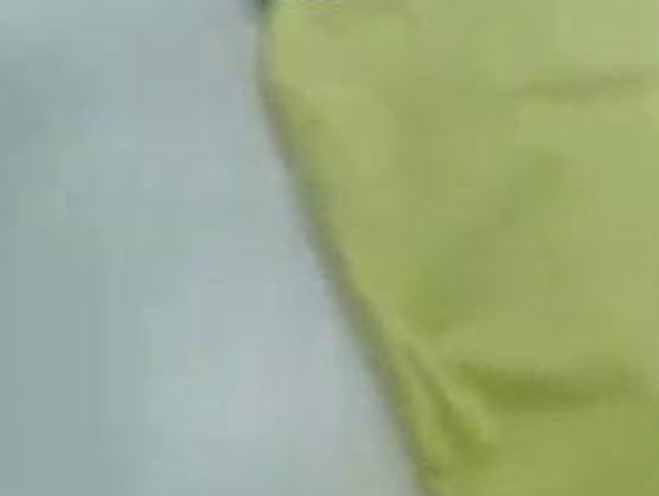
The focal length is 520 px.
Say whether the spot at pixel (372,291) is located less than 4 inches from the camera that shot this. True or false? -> false
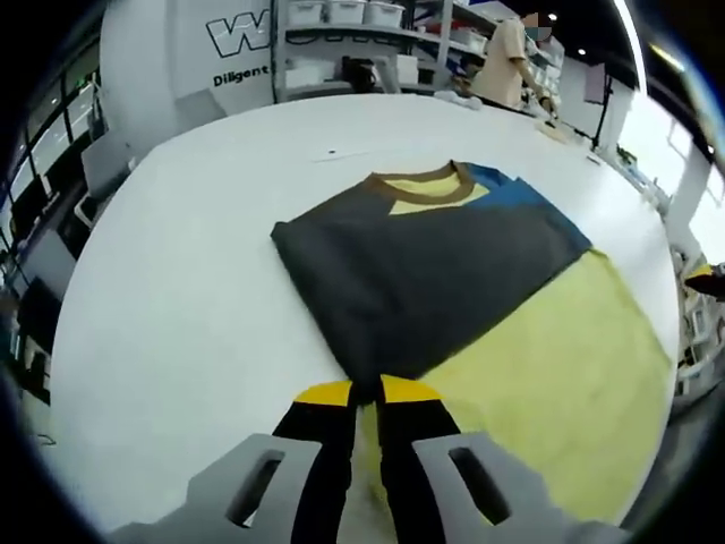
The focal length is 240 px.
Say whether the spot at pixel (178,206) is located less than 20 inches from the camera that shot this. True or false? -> true
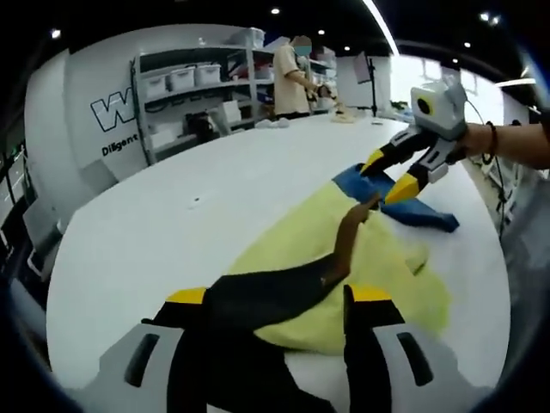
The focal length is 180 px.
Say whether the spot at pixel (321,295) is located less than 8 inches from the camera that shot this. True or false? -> true
